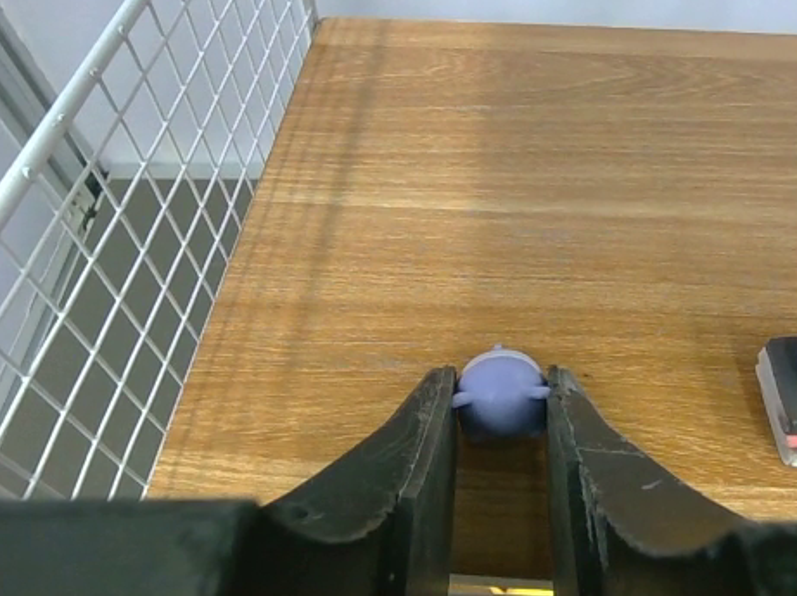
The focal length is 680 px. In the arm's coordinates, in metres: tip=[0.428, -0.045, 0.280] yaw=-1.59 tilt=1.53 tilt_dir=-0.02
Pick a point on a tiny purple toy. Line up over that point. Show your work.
Tiny purple toy: pixel (500, 394)
Going straight down, the gripper lands at: (500, 386)
Error right in the picture ≈ 0.000 m
Error up in the picture ≈ -0.009 m
Picture right, in the arm's axes = (cos(yaw), sin(yaw)) = (cos(-1.59), sin(-1.59)) = (-0.019, -1.000)
Picture up, in the arm's axes = (-sin(yaw), cos(yaw)) = (1.000, -0.019)
Move = error right × picture right + error up × picture up = 0.000 × (-0.019, -1.000) + (-0.009) × (1.000, -0.019) = (-0.009, 0.000) m
New position = tip + move = (0.428, -0.045) + (-0.009, 0.000) = (0.419, -0.045) m
Length of the move = √((-0.009)² + 0.000²) = 0.009 m
Lined up before moving (within 0.02 m)? 0.009 < 0.02, so yes
